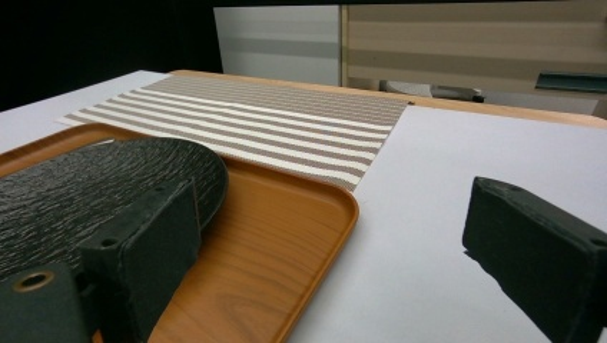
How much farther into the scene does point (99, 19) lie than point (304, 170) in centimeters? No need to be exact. 82
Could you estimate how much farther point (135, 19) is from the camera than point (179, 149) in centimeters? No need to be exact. 92
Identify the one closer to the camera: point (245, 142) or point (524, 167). point (524, 167)
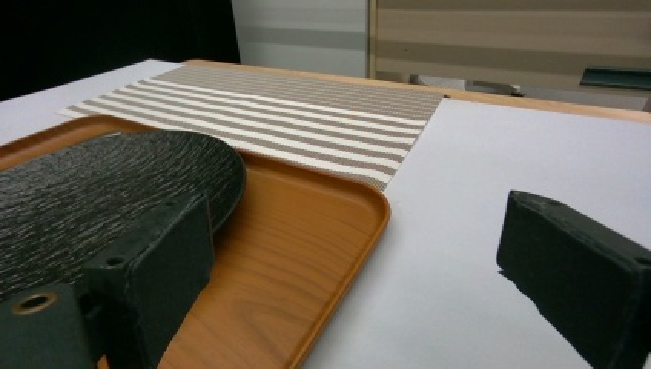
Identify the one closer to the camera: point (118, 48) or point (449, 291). point (449, 291)
